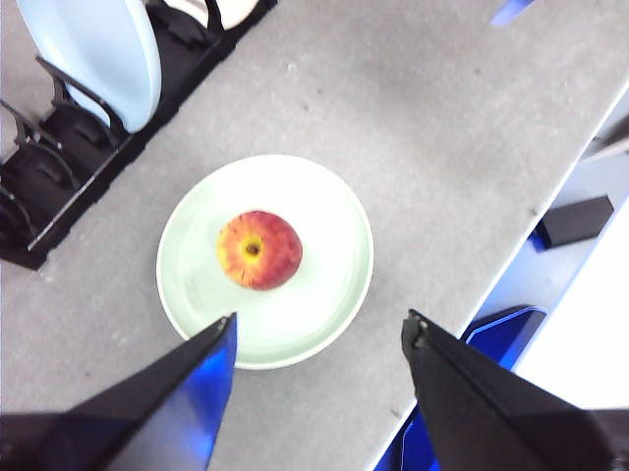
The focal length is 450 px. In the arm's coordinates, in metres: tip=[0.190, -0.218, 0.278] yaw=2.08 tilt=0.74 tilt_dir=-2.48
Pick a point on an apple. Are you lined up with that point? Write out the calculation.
Apple: pixel (260, 250)
Going straight down, the gripper lands at: (368, 381)
Error right in the picture ≈ -0.083 m
Error up in the picture ≈ 0.104 m
Picture right, in the arm's axes = (cos(yaw), sin(yaw)) = (cos(2.08), sin(2.08)) = (-0.487, 0.873)
Picture up, in the arm's axes = (-sin(yaw), cos(yaw)) = (-0.873, -0.487)
Move = error right × picture right + error up × picture up = -0.083 × (-0.487, 0.873) + 0.104 × (-0.873, -0.487) = (-0.050, -0.123) m
Target = tip + move = (0.190, -0.218) + (-0.050, -0.123) = (0.140, -0.341) m
Distance to move = √((-0.050)² + (-0.123)²) = 0.133 m
Lined up (within 0.02 m)? 0.133 ≥ 0.02, so no
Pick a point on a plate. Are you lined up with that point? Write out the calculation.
Plate: pixel (324, 294)
Going straight down, the gripper lands at: (368, 381)
Error right in the picture ≈ -0.037 m
Error up in the picture ≈ 0.077 m
Picture right, in the arm's axes = (cos(yaw), sin(yaw)) = (cos(2.08), sin(2.08)) = (-0.487, 0.873)
Picture up, in the arm's axes = (-sin(yaw), cos(yaw)) = (-0.873, -0.487)
Move = error right × picture right + error up × picture up = -0.037 × (-0.487, 0.873) + 0.077 × (-0.873, -0.487) = (-0.049, -0.070) m
Target = tip + move = (0.190, -0.218) + (-0.049, -0.070) = (0.141, -0.288) m
Distance to move = √((-0.049)² + (-0.070)²) = 0.085 m
Lined up (within 0.02 m)? 0.085 ≥ 0.02, so no
